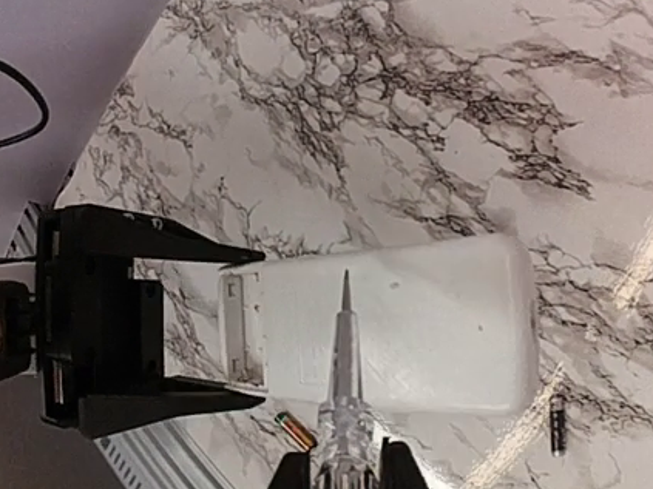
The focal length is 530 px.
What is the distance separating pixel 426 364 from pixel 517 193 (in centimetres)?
25.4

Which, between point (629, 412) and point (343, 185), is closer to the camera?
point (629, 412)

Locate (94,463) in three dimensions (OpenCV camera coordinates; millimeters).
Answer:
(-275, 266, 563)

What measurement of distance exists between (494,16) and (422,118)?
0.107m

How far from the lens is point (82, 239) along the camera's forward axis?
21.4 cm

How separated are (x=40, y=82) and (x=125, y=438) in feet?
1.515

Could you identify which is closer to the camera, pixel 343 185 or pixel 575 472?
pixel 575 472

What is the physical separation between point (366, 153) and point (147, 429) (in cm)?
36.3

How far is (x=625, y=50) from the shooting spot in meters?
0.338

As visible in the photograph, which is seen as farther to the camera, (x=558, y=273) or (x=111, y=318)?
(x=558, y=273)

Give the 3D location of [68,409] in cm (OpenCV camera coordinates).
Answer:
(-11.7, 7.7, 21.7)

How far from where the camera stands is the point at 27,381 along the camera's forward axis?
0.655m

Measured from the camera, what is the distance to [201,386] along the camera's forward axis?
21.7 cm

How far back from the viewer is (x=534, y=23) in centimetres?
37.7

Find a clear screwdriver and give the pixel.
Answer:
(340, 406)

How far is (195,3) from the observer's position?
1.908 ft

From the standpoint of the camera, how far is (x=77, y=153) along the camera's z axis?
2.356 feet

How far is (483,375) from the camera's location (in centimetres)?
14.4
